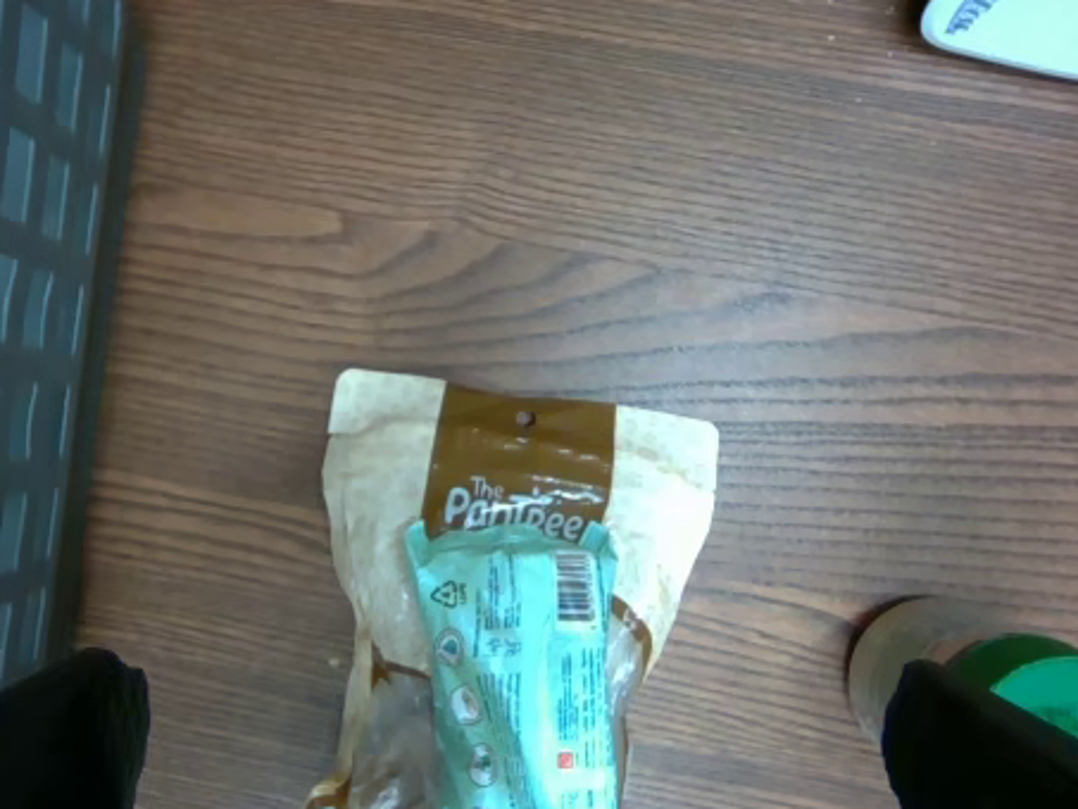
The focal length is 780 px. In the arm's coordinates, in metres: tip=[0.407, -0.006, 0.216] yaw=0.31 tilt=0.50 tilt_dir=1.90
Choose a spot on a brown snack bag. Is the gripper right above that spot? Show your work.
Brown snack bag: at (460, 458)
Where the gripper would land: (507, 538)
Error right in the picture ≈ -0.018 m
Error up in the picture ≈ 0.029 m
Picture right, in the arm's axes = (cos(yaw), sin(yaw)) = (cos(0.31), sin(0.31)) = (0.952, 0.305)
Picture up, in the arm's axes = (-sin(yaw), cos(yaw)) = (-0.305, 0.952)
Move = error right × picture right + error up × picture up = -0.018 × (0.952, 0.305) + 0.029 × (-0.305, 0.952) = (-0.026, 0.022) m
Goal = tip + move = (0.407, -0.006) + (-0.026, 0.022) = (0.381, 0.016) m
Length of the move = √((-0.026)² + 0.022²) = 0.034 m
Lined up (within 0.02 m)? 0.034 ≥ 0.02, so no
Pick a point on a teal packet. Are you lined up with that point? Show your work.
Teal packet: at (512, 584)
Where the gripper would land: (507, 538)
Error right in the picture ≈ 0.002 m
Error up in the picture ≈ -0.014 m
Picture right, in the arm's axes = (cos(yaw), sin(yaw)) = (cos(0.31), sin(0.31)) = (0.952, 0.305)
Picture up, in the arm's axes = (-sin(yaw), cos(yaw)) = (-0.305, 0.952)
Move = error right × picture right + error up × picture up = 0.002 × (0.952, 0.305) + (-0.014) × (-0.305, 0.952) = (0.006, -0.013) m
Goal = tip + move = (0.407, -0.006) + (0.006, -0.013) = (0.413, -0.019) m
Length of the move = √(0.006² + (-0.013)²) = 0.014 m
Lined up (within 0.02 m)? 0.014 < 0.02, so yes
